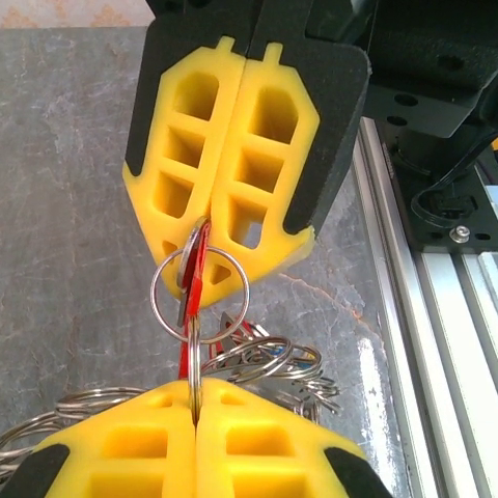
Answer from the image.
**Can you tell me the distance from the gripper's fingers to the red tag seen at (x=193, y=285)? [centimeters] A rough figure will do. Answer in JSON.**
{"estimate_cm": 3}

